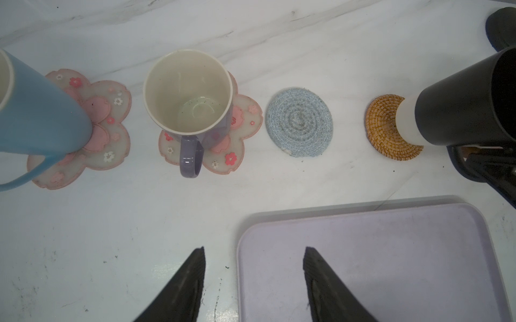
Input: Edge to edge, how wide is the bare grey ringed coaster seen at 299,121, in mm?
Output: 110 mm
Input: Depth-wise, the pink flower coaster seen at 111,111 or the light blue cup seen at 42,111: which comes first?
Output: the light blue cup
Input: how far the purple-grey cup seen at 189,94 from the pink flower coaster seen at 111,111
Use mm.
Output: 112 mm
